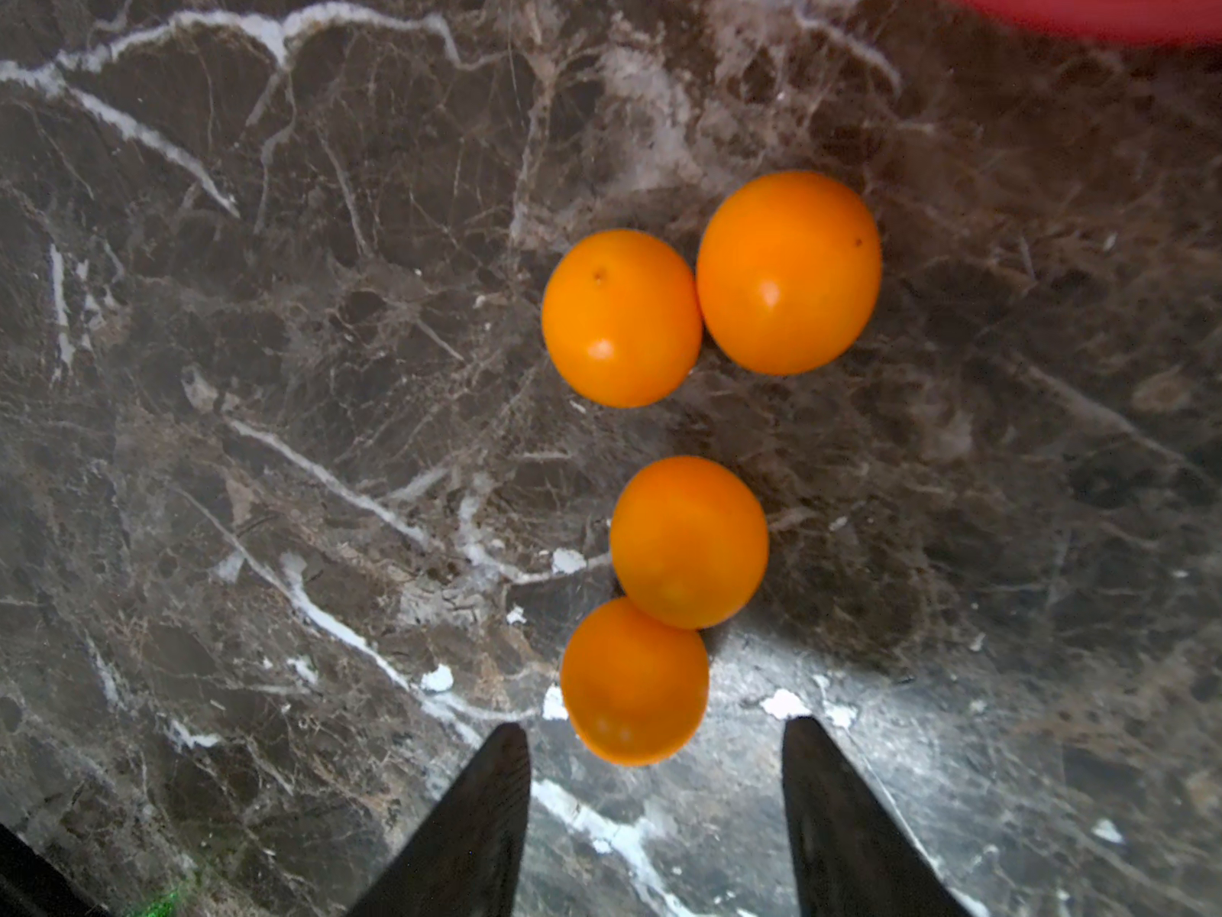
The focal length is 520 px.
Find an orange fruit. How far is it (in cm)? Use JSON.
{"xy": [793, 246], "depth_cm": 8.5}
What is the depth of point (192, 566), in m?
0.181
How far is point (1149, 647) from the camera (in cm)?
10.1
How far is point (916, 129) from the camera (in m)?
0.102
